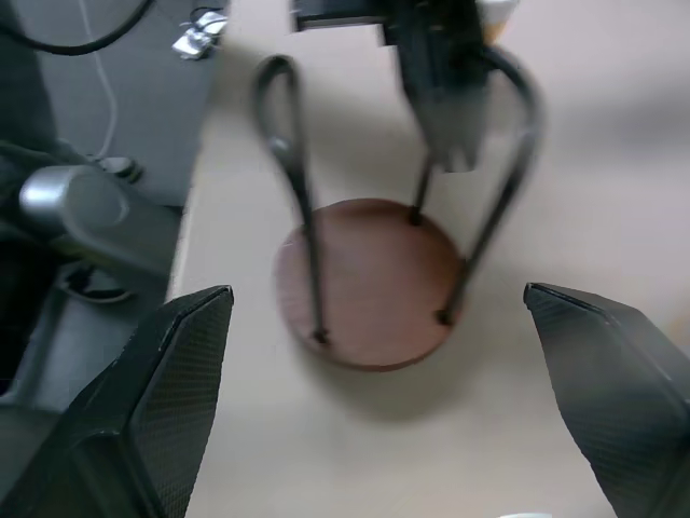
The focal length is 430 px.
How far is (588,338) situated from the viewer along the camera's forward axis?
0.077 meters

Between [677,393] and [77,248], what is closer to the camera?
[677,393]

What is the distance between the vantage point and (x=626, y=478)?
2.63 inches

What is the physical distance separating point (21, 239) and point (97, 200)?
68mm

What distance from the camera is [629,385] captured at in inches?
2.63

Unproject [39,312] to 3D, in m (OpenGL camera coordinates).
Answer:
(-0.255, -0.046, -0.357)

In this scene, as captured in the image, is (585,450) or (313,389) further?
(313,389)

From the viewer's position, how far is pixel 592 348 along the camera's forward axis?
2.98 inches

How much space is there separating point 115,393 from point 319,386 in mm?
176

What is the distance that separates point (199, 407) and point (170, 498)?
0.052 feet

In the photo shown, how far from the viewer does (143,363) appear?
0.065 metres

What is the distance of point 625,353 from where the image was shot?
6.8cm

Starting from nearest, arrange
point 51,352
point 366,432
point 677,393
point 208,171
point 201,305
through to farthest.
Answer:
point 677,393 < point 201,305 < point 366,432 < point 208,171 < point 51,352

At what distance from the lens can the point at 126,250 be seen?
41.4 centimetres

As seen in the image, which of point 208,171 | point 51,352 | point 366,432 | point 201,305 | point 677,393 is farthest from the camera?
point 51,352

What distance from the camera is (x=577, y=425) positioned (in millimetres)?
79

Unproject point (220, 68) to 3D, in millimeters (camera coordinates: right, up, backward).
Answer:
(-97, 154, -343)

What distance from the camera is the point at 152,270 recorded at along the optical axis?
1.466 feet

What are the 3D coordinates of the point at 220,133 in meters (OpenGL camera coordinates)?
(-0.088, 0.092, -0.314)

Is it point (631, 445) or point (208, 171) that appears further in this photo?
point (208, 171)

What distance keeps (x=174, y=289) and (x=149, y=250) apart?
206 millimetres

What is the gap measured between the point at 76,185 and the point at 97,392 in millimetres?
375

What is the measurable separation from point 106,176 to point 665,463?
451mm
